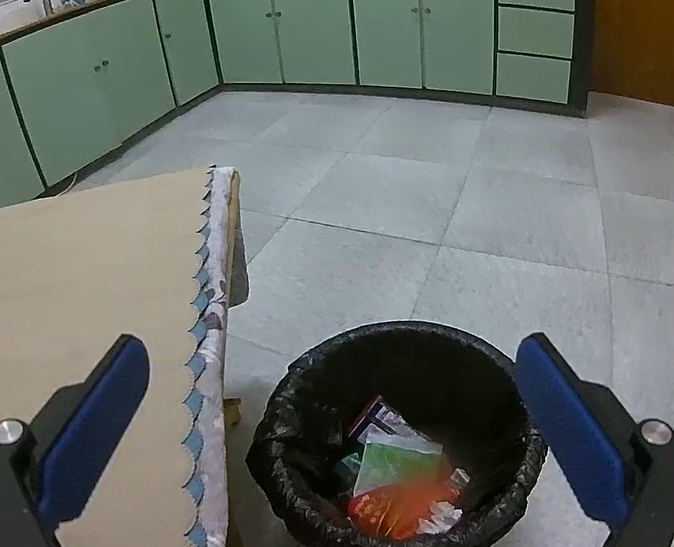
distance from camera to the spot at x=605, y=484?
=> 6.9 cm
From this vantage point, how far off is the spot at x=113, y=530?
=> 23.6 cm
Next, the distance between the spot at x=475, y=62 and the cloth-covered counter at x=68, y=278.
=> 197.0 cm
